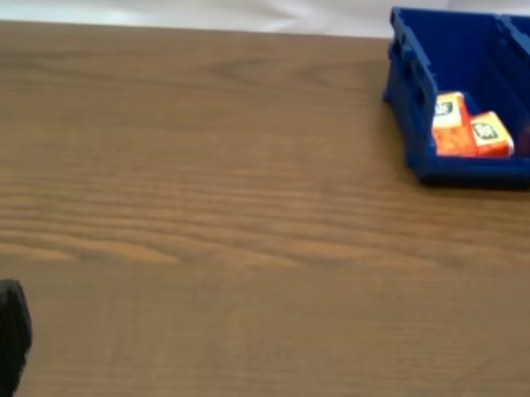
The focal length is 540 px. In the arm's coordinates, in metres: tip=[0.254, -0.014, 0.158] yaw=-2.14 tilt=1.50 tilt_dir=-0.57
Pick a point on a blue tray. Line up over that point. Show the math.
Blue tray: pixel (486, 160)
Spot straight below the gripper: below the picture
Offset right in the picture ≈ 0.141 m
Offset up in the picture ≈ 0.252 m
Picture right, in the arm's axes = (cos(yaw), sin(yaw)) = (cos(-2.14), sin(-2.14)) = (-0.539, -0.842)
Picture up, in the arm's axes = (-sin(yaw), cos(yaw)) = (0.842, -0.539)
Move = offset right × picture right + offset up × picture up = 0.141 × (-0.539, -0.842) + 0.252 × (0.842, -0.539) = (0.136, -0.255) m
Goal = tip + move = (0.254, -0.014) + (0.136, -0.255) = (0.390, -0.269) m
Length of the move = √(0.136² + (-0.255)²) = 0.289 m
Lined up before the move (within 0.02 m)? 0.289 ≥ 0.02, so no
